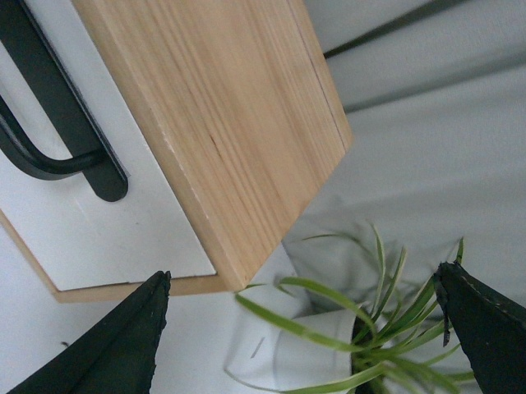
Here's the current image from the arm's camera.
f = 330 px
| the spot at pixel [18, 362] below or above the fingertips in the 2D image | Below. |
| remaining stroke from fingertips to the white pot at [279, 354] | 22.7cm. |
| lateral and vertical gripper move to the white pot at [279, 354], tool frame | Right 1.6cm and down 36.7cm. |
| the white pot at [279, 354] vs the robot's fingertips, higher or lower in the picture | Lower. |
